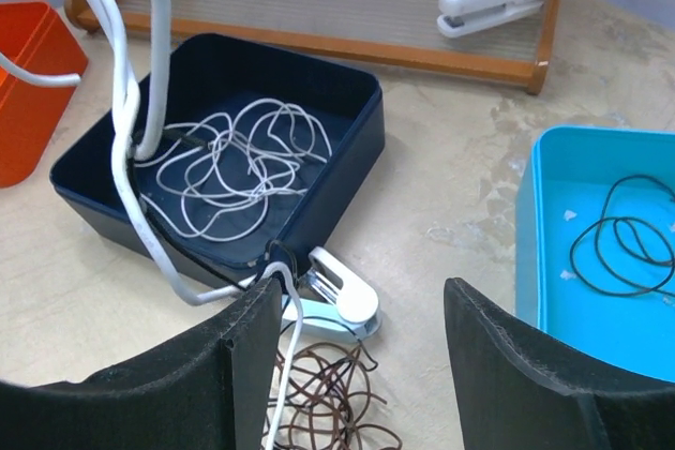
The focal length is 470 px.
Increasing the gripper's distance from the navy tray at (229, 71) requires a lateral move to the right.
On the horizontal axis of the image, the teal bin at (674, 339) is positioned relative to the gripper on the right.
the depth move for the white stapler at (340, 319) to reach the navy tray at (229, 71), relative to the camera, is farther
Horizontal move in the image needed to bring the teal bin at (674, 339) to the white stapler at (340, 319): left.
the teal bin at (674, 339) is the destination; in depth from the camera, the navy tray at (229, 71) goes closer
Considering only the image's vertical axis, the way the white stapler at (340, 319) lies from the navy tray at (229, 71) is down.
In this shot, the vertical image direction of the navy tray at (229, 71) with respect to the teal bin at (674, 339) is up.
